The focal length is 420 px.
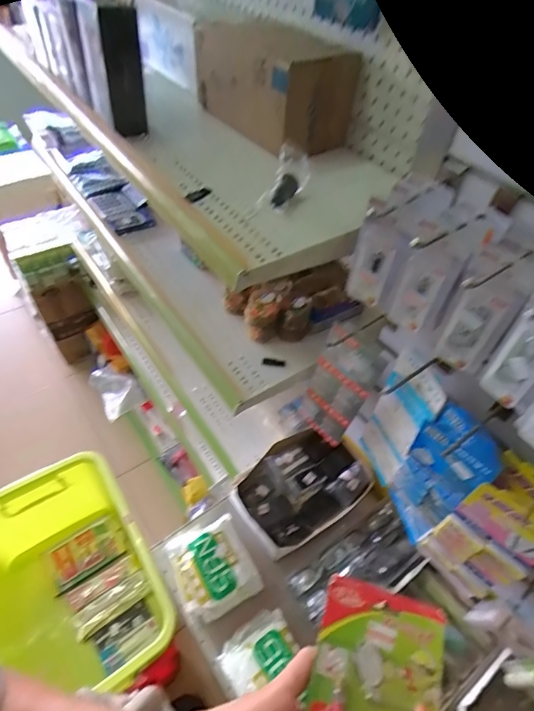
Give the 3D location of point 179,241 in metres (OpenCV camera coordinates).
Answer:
(-0.212, -0.277, 1.021)

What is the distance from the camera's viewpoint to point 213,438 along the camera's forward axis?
3.502 feet

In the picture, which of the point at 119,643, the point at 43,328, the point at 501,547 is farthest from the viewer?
the point at 43,328

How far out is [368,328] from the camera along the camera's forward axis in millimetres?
608

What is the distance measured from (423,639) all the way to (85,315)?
1.956 m

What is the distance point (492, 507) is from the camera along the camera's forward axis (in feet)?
1.599

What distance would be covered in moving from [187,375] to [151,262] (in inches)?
17.94

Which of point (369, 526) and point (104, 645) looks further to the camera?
point (104, 645)

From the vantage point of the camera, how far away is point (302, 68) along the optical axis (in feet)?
1.968

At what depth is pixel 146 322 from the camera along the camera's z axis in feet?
4.416

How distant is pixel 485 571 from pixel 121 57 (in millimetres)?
954

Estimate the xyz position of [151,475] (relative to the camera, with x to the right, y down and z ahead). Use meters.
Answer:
(-0.479, 0.500, 1.742)

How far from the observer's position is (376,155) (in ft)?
2.335

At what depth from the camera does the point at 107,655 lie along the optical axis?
1.018 meters

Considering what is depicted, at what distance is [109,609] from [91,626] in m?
0.052

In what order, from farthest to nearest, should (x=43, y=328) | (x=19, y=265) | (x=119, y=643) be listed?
(x=43, y=328) > (x=19, y=265) > (x=119, y=643)

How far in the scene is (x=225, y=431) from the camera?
1.038 m

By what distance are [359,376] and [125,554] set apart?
36.45 inches

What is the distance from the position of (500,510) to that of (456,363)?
17.3cm

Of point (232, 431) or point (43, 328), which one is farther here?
point (43, 328)

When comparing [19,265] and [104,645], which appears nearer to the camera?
[104,645]

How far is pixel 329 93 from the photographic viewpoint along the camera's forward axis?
651mm

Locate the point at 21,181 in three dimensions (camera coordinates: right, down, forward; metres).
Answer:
(-1.315, -0.930, 2.242)
